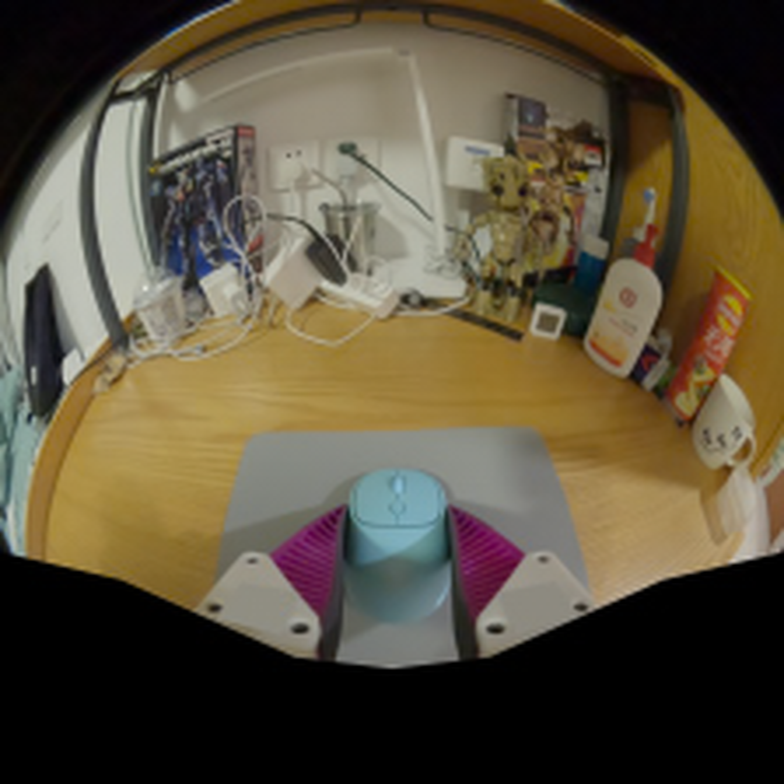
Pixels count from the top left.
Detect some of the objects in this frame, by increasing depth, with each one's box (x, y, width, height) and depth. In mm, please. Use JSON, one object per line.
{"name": "gray mouse pad", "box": [217, 427, 371, 238], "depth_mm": 224}
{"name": "white pump bottle", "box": [584, 224, 78, 154], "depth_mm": 266}
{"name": "blue robot model box", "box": [150, 126, 112, 161], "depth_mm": 314}
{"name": "small white square device", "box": [444, 136, 60, 56], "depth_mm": 351}
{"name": "small white square device", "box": [528, 304, 39, 36], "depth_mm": 360}
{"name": "white power strip", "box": [318, 276, 81, 42], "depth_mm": 373}
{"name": "white power adapter", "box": [266, 238, 56, 74], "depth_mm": 374}
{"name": "gold robot figurine", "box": [455, 154, 73, 168], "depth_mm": 380}
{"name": "white power adapter", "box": [200, 262, 48, 56], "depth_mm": 381}
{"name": "white power adapter", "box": [336, 154, 24, 24], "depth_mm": 385}
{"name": "blue bottle", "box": [574, 234, 35, 60], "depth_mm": 405}

